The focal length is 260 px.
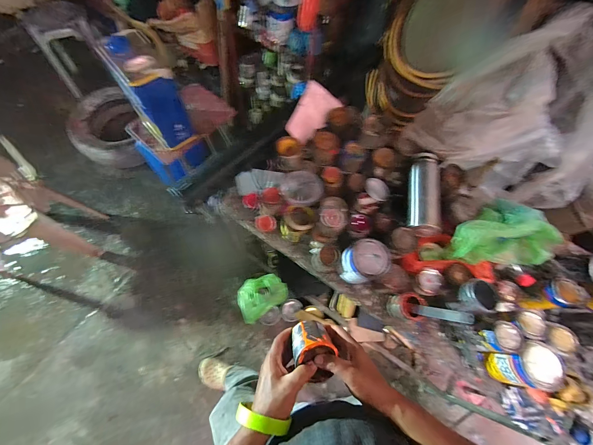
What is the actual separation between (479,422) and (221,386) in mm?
1343

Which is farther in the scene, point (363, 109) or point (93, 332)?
point (93, 332)

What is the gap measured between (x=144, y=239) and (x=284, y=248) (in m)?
1.101

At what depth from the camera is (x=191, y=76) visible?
1655mm

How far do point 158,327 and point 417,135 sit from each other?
4.843ft

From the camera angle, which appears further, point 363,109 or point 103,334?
point 103,334

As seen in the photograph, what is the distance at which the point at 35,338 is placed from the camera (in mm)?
1263

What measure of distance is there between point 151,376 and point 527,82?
6.177 ft

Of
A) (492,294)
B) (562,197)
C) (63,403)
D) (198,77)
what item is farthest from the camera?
(198,77)

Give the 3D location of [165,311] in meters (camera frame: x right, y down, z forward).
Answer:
(-0.692, 0.472, 1.358)

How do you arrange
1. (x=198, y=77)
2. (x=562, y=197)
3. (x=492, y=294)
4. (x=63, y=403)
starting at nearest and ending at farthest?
(x=492, y=294) → (x=562, y=197) → (x=63, y=403) → (x=198, y=77)

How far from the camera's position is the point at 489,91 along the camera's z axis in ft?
2.628

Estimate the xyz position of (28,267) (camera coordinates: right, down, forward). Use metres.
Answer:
(-1.422, 0.241, 1.363)

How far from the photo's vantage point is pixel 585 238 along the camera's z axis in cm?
89.4

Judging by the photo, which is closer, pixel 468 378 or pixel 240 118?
pixel 468 378

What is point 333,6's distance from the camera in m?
1.047

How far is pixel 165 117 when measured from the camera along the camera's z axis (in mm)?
728

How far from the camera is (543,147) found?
31.52 inches

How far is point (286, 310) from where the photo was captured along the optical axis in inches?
50.36

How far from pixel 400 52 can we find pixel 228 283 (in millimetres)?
1278

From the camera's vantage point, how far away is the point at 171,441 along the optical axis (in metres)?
1.158

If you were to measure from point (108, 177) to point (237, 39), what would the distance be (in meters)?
1.071

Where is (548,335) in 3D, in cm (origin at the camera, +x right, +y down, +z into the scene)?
(61.2, 27.4, 62.2)
